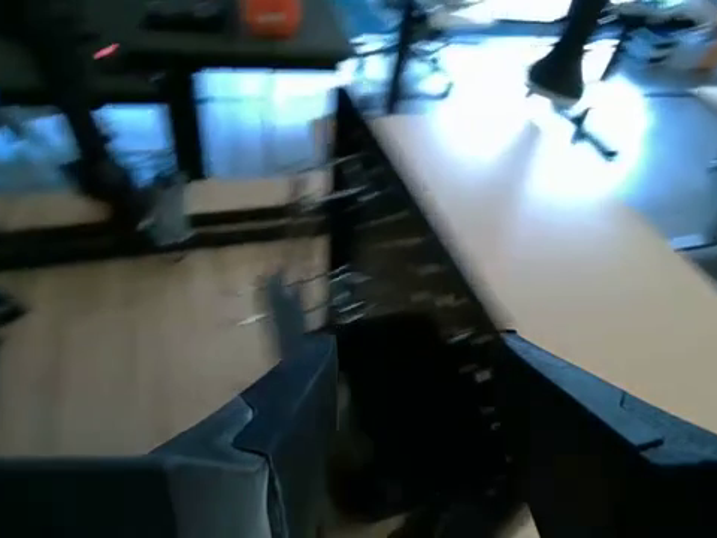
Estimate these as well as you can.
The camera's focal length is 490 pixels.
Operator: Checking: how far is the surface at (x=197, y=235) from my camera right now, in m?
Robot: Estimated at 0.826 m.
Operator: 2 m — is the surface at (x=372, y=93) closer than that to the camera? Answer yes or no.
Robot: no
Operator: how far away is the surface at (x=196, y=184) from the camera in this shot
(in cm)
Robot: It's 92.3 cm away.
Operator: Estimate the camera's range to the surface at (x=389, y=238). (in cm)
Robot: Close to 33.4 cm.
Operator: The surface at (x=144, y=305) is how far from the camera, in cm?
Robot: Roughly 72.7 cm.
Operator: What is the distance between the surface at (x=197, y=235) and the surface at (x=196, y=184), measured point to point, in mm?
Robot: Roughly 146 mm.
